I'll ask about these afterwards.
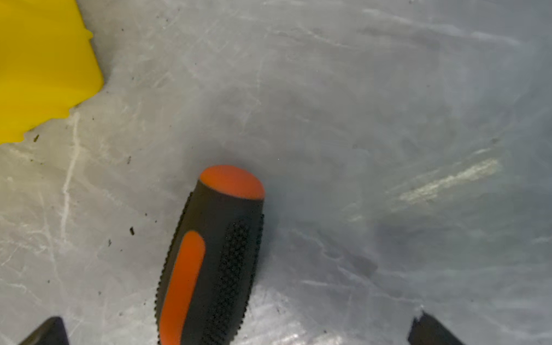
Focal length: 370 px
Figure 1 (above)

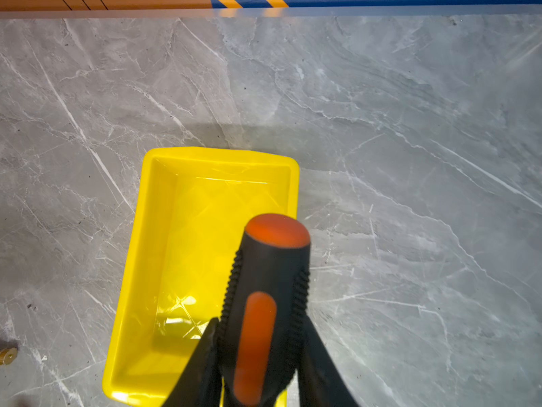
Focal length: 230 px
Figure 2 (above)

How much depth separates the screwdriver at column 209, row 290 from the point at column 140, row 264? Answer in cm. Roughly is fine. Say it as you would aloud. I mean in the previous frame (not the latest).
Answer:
Three centimetres.
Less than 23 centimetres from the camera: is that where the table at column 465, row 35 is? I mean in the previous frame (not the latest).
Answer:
Yes.
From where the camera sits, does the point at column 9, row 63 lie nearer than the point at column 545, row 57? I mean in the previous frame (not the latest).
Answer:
Yes.
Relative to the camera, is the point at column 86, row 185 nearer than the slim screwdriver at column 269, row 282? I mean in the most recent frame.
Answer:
No.
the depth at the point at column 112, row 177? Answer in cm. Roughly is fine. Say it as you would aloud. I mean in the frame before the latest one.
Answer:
Fifteen centimetres.
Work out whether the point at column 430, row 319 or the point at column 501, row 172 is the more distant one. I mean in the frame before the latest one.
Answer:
The point at column 501, row 172.
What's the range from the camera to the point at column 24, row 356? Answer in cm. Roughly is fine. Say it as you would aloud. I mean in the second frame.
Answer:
Thirty centimetres.
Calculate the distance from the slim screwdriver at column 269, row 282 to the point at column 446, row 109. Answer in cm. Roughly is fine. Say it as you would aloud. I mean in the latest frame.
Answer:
Forty centimetres.
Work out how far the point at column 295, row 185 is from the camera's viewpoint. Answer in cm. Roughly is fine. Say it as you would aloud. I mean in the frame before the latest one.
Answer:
Fourteen centimetres.
